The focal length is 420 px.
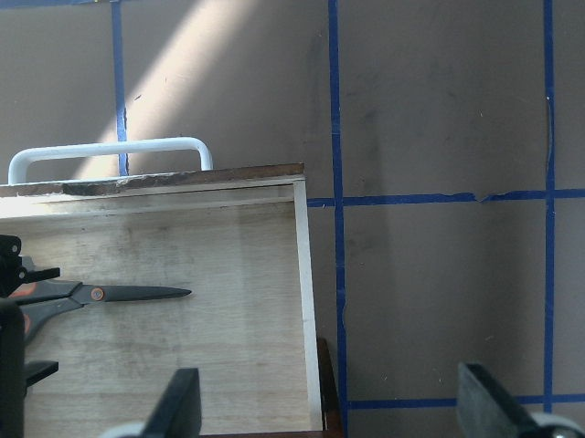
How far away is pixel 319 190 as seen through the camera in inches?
18.75

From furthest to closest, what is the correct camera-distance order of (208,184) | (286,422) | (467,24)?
(467,24)
(286,422)
(208,184)

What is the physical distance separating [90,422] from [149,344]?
8.3 cm

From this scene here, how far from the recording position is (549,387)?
0.486 m

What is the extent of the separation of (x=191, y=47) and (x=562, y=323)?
1.707ft

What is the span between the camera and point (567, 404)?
48.7cm

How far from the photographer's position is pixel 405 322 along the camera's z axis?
484 millimetres

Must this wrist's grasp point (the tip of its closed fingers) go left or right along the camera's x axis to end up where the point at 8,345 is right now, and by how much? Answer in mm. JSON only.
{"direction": "left", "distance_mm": 120}

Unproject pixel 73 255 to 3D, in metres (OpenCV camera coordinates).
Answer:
(-0.194, 0.031, 0.374)

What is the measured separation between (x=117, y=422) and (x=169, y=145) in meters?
0.242

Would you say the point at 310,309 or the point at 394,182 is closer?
the point at 310,309

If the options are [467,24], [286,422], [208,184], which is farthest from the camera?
[467,24]

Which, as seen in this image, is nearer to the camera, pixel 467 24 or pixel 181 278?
pixel 181 278

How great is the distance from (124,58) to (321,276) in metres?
0.328

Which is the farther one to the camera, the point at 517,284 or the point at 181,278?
the point at 517,284

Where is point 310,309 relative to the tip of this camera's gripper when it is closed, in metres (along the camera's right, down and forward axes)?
(0.001, 0.011, 0.168)

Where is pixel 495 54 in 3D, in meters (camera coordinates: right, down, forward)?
(0.221, -0.182, 0.463)

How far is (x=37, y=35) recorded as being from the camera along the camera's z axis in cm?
47.2

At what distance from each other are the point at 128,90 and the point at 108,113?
0.034 m

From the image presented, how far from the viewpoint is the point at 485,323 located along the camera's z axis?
18.98 inches

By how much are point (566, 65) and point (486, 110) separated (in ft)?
0.325

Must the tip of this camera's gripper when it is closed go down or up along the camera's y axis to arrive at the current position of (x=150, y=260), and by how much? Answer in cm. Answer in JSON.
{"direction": "up", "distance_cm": 2.3}

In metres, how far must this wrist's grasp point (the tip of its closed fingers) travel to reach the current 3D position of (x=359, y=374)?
0.355

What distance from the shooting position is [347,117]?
471 millimetres

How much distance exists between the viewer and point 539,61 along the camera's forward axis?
0.462 m

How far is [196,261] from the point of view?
37.1 cm

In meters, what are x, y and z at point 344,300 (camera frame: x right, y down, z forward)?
(0.057, 0.091, 0.483)
